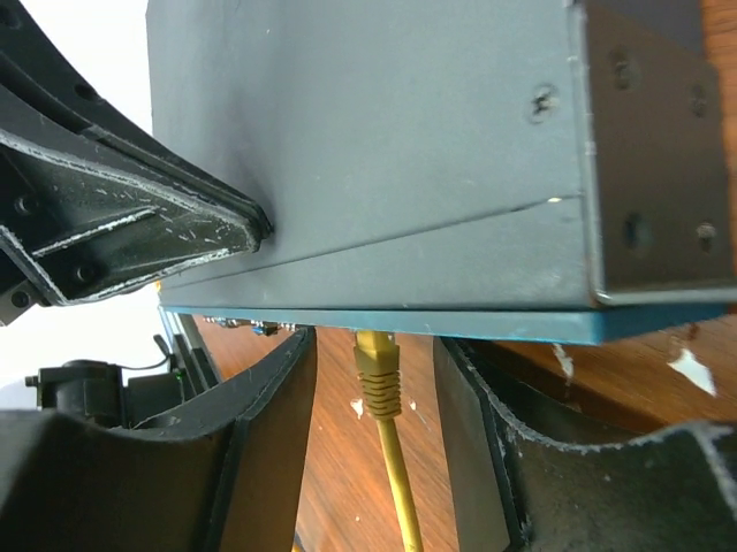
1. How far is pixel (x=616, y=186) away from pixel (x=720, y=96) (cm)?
Roughly 4.2 centimetres.
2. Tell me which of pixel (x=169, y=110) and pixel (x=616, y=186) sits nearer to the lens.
Pixel (x=616, y=186), I think.
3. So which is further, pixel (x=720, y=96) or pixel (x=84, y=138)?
I think pixel (x=84, y=138).
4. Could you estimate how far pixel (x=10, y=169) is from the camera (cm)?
Its depth is about 15.0 centimetres.
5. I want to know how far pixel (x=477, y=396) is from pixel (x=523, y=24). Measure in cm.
It's about 6.5 centimetres.
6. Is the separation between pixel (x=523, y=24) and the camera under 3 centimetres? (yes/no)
no
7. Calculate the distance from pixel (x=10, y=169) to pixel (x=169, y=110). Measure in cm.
About 21.2 centimetres, straight-line.
